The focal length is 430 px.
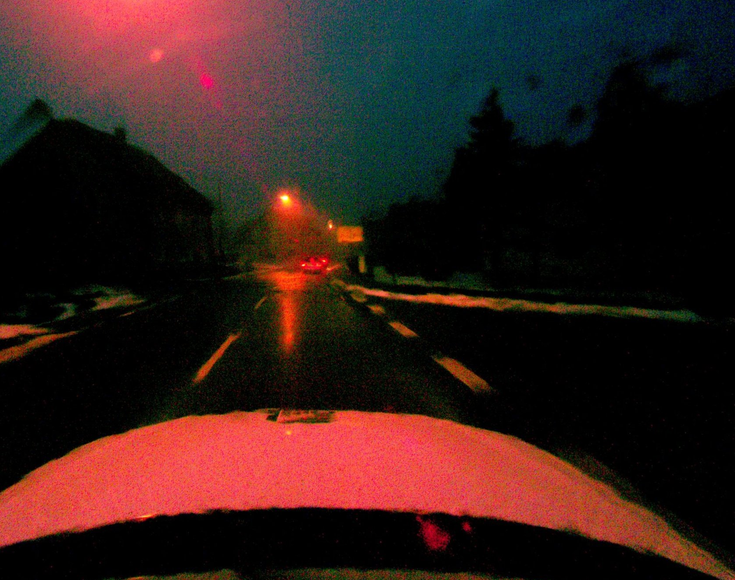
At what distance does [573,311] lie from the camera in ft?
38.7

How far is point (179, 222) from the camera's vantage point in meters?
28.9

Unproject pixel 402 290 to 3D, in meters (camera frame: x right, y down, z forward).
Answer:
(1.09, 0.00, 15.87)

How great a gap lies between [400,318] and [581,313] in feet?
16.5

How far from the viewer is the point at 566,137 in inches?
835

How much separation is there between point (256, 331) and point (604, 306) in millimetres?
8960

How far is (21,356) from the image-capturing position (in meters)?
5.87

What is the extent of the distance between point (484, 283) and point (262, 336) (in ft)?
38.7

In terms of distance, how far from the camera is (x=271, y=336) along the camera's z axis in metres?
7.61

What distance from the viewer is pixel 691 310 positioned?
37.6 ft

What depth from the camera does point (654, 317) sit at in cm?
1142

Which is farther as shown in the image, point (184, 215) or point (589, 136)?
point (184, 215)

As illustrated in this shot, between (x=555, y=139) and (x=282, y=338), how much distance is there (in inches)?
741

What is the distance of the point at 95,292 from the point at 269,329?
888 cm

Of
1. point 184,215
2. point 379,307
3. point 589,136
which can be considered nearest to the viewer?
point 379,307

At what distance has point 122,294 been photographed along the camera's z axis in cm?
1338

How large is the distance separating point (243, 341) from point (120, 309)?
6.07 meters

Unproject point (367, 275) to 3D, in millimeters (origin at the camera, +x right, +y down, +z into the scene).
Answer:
(-246, -817, 24446)

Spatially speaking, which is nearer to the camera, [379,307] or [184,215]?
[379,307]

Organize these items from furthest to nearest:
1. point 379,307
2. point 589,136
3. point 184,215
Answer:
point 184,215 > point 589,136 > point 379,307

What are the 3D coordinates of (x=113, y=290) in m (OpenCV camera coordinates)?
(-9.03, 0.05, 13.82)

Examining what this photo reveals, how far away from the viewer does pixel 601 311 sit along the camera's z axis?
1175 cm

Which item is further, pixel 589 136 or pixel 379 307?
pixel 589 136
